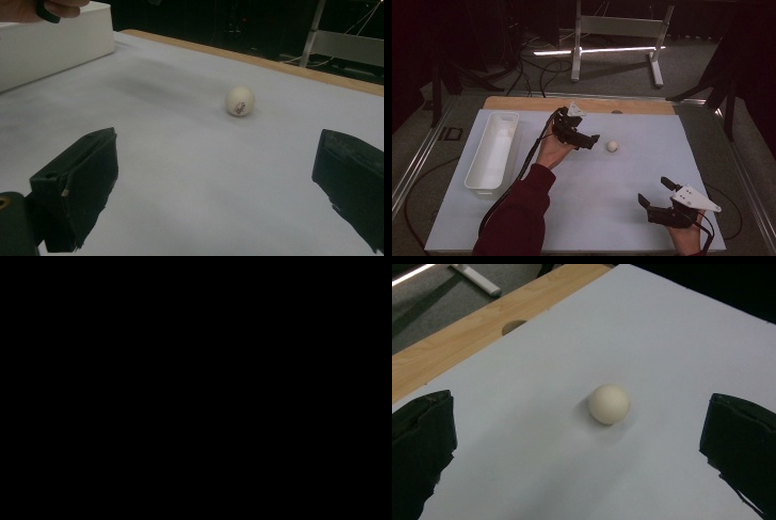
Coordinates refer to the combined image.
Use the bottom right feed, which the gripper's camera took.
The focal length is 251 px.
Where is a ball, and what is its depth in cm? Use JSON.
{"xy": [609, 405], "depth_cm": 23.6}
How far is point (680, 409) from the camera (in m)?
0.272
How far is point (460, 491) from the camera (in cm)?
21.8
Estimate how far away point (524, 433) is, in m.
0.253
